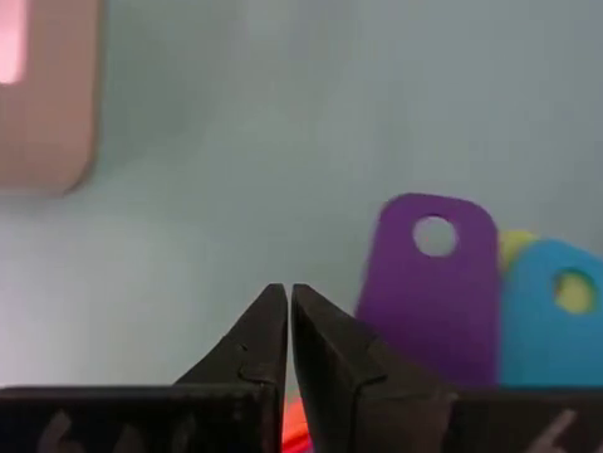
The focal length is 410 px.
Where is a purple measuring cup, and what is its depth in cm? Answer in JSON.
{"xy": [430, 295], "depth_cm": 9.5}
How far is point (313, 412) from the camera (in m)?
0.081
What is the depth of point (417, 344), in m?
0.092
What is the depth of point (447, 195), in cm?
15.7
